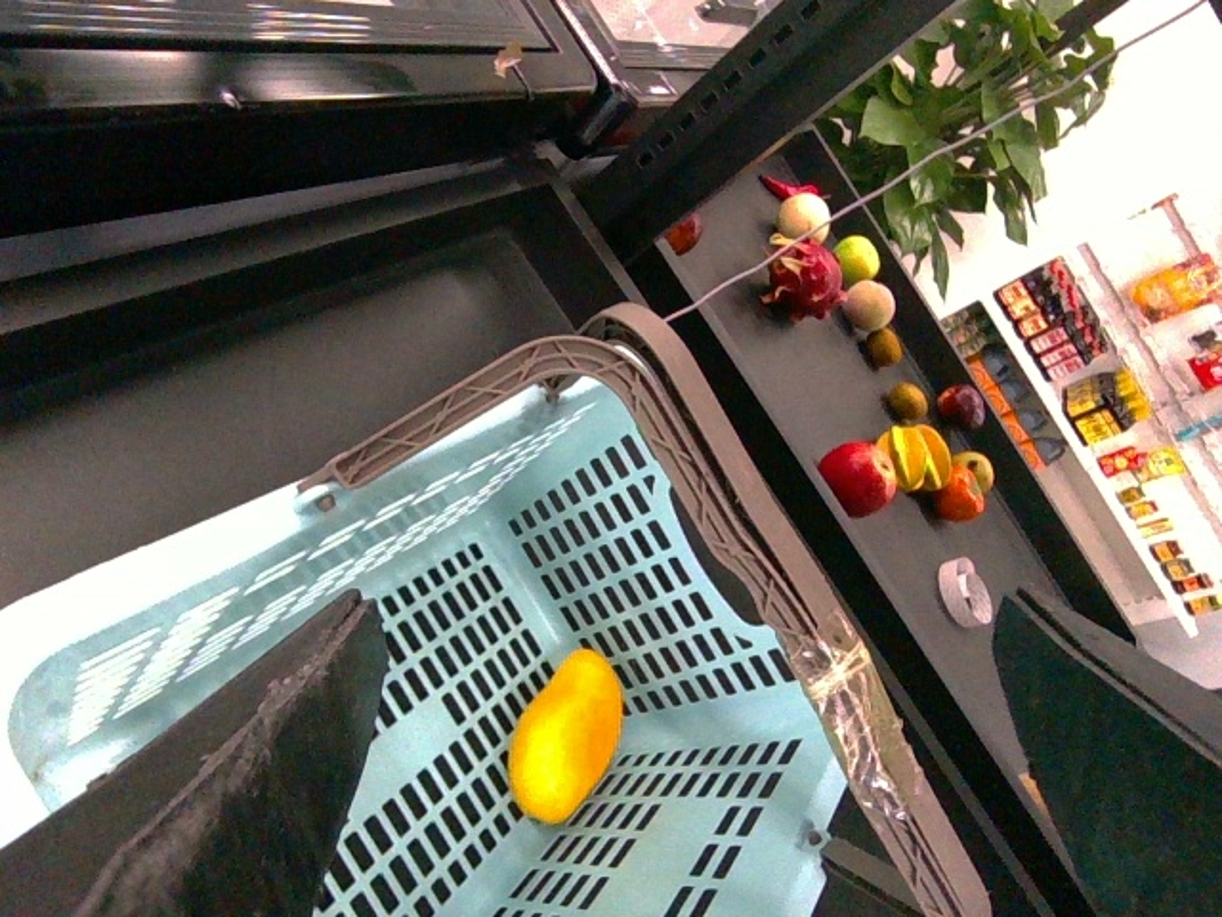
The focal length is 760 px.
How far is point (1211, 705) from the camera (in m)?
0.075
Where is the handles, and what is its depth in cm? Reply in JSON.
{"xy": [726, 516], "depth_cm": 25.3}
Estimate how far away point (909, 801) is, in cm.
26.2
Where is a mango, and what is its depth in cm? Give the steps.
Position in the image: (566, 734)
Edge pixels: (517, 803), (615, 677)
Span in the image = sqrt((615 - 517)**2 + (803 - 677)**2) = 160 px
Real span ~ 11.0 cm
Distance from the camera = focal length * real span / span in the image = 760 * 11.0 / 160 = 52.2 cm
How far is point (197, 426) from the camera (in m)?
0.478
